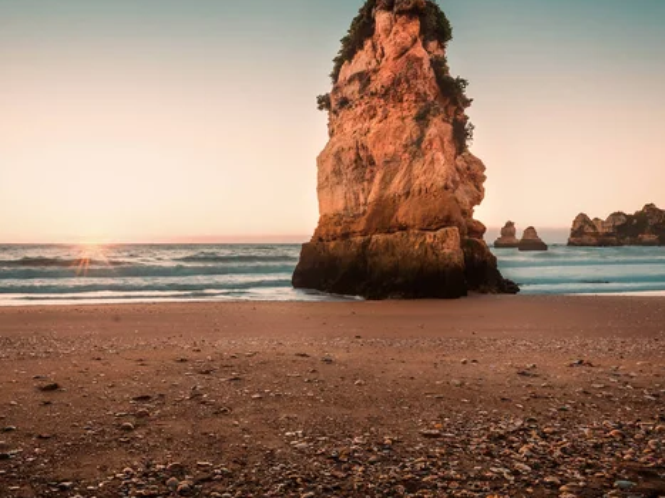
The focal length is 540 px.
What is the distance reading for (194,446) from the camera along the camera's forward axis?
5542 mm

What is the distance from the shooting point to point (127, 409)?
677cm

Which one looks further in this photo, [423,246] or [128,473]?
[423,246]

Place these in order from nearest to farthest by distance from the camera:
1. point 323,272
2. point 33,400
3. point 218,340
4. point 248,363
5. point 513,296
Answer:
point 33,400 → point 248,363 → point 218,340 → point 513,296 → point 323,272

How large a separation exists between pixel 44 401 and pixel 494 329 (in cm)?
1115

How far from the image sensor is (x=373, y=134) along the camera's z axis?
2810cm

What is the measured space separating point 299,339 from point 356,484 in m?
8.11

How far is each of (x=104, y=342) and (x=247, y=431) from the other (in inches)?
290

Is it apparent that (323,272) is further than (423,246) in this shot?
Yes

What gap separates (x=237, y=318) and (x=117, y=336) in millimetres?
4460

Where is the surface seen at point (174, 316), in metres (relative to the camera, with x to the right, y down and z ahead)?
(-4.98, 2.13, 16.97)

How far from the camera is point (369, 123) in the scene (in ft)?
93.9

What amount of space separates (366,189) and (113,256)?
5257 centimetres

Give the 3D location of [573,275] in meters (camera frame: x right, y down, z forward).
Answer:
(18.61, 2.02, 42.80)

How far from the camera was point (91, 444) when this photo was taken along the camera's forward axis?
5524 mm

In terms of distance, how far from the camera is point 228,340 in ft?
40.7

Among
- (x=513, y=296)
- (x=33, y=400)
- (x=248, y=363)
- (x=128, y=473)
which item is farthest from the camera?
(x=513, y=296)

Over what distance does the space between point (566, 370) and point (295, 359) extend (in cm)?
466

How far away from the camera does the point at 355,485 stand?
4.62 meters

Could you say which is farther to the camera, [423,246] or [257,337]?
[423,246]

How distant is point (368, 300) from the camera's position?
24.1 m

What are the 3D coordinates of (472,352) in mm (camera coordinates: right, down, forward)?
(2824, 2090, 11164)

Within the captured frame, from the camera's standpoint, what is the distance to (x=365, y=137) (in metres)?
28.7
